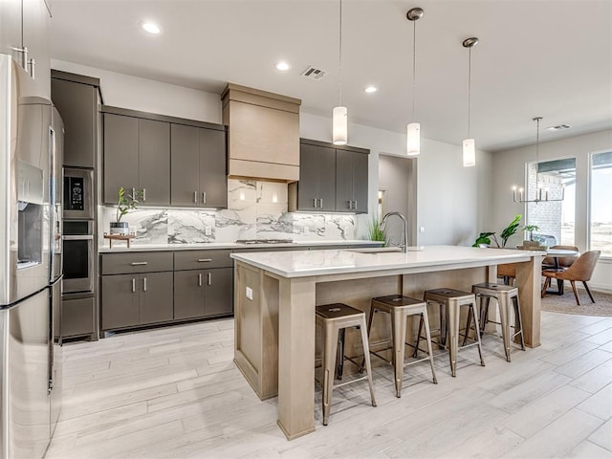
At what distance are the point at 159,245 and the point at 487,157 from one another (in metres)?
7.60

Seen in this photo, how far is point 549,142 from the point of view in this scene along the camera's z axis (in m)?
6.59

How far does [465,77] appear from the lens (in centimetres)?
375

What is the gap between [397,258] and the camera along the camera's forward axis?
7.57 feet

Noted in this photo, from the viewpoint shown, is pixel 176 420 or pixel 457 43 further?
pixel 457 43

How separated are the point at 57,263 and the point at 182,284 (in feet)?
5.91

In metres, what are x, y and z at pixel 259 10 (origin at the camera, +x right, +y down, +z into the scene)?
(-0.39, -1.86, 2.59)

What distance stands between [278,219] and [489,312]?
3.07m

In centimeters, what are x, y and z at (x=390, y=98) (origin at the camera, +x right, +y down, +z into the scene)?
(123, -189, 441)

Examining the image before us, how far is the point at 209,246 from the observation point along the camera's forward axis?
12.3 ft

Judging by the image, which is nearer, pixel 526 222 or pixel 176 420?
pixel 176 420

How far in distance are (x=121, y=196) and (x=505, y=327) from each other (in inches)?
161

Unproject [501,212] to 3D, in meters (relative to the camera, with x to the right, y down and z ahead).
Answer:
(4.80, -0.41, 7.47)

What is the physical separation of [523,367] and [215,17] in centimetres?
401

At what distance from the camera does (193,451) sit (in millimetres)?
1601

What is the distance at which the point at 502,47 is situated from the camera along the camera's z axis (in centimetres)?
310

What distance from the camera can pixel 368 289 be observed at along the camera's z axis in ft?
8.28

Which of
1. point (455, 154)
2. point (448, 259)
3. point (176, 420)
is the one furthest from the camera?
point (455, 154)

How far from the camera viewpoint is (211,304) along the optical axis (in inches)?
146

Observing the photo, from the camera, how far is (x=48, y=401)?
1614 mm

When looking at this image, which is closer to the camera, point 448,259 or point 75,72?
point 448,259

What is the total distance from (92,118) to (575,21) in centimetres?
462

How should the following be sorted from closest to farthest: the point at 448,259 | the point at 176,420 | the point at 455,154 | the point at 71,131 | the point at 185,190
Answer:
the point at 176,420
the point at 448,259
the point at 71,131
the point at 185,190
the point at 455,154
